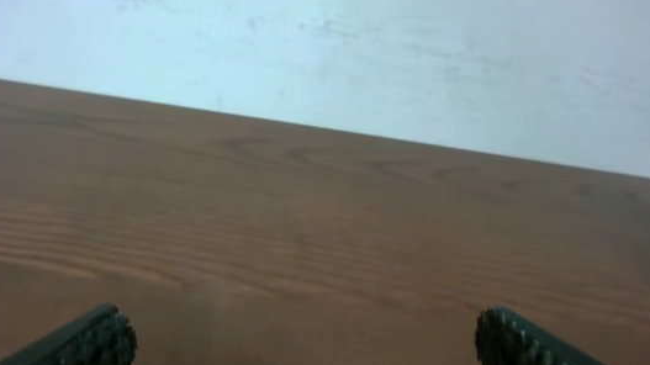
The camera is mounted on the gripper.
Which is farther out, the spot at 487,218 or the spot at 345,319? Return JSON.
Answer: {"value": "spot at 487,218"}
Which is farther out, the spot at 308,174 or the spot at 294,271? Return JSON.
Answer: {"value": "spot at 308,174"}
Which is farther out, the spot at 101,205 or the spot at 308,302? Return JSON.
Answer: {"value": "spot at 101,205"}
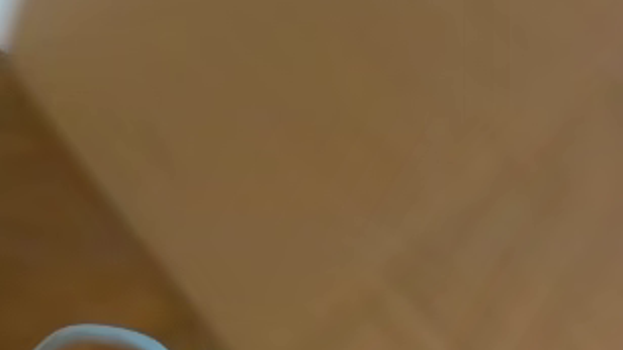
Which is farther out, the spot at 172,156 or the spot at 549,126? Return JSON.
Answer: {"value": "spot at 172,156"}
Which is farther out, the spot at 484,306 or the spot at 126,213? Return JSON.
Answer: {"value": "spot at 126,213"}
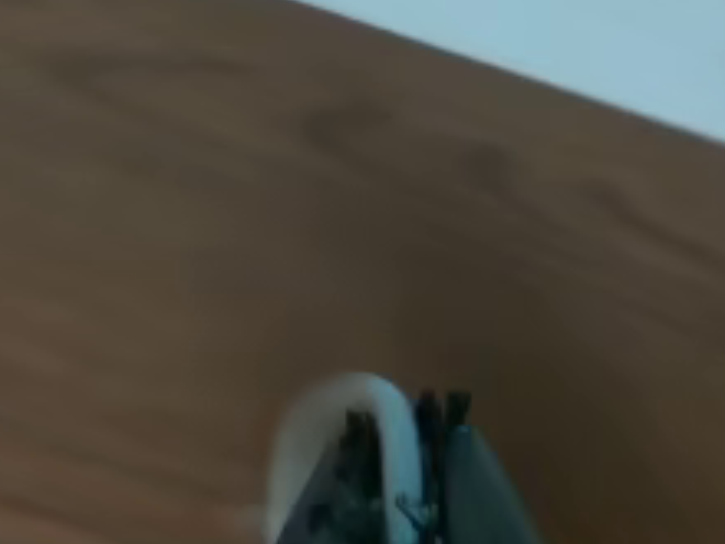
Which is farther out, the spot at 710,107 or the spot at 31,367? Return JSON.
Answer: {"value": "spot at 710,107"}
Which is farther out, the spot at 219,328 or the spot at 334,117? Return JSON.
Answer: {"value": "spot at 334,117"}
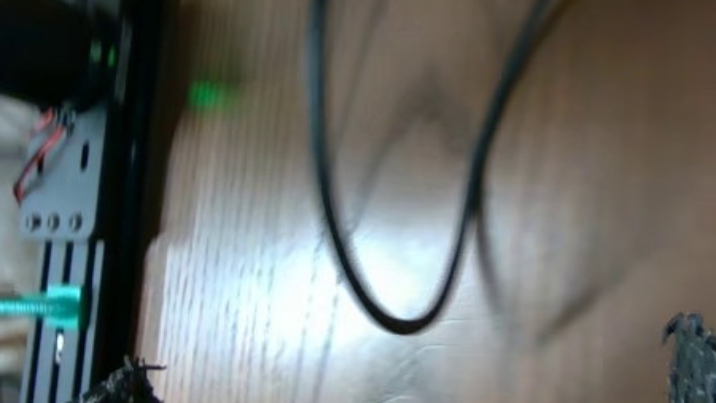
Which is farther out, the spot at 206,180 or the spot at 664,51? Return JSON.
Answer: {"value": "spot at 206,180"}
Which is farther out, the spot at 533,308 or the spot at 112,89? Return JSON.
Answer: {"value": "spot at 112,89"}
